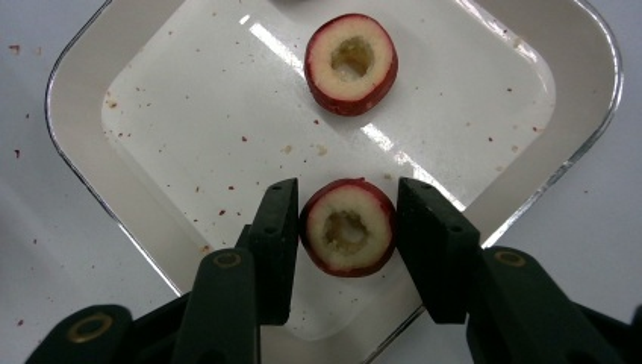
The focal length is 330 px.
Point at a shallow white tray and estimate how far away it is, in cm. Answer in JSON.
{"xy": [188, 120], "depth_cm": 12.8}
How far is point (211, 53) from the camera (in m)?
0.129
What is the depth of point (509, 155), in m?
0.110
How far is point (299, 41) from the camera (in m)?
0.123
